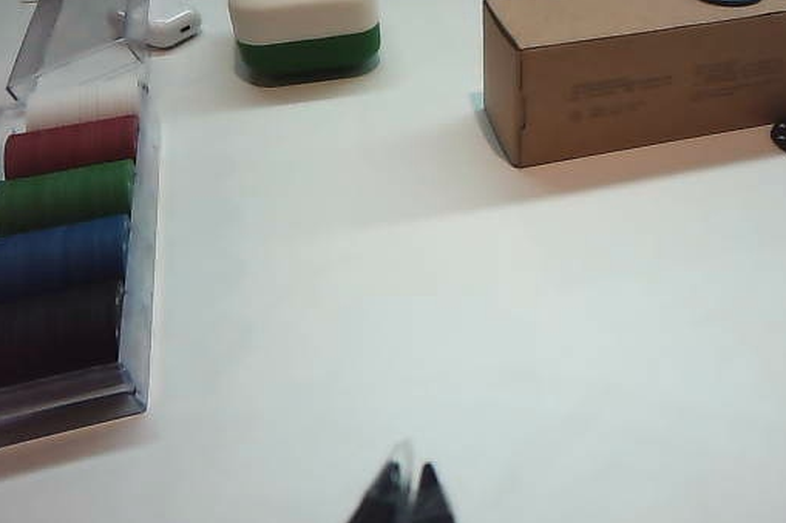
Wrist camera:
**Robot, how far are your fingertips from the box at 627,64? Answer in cm.**
28.7 cm.

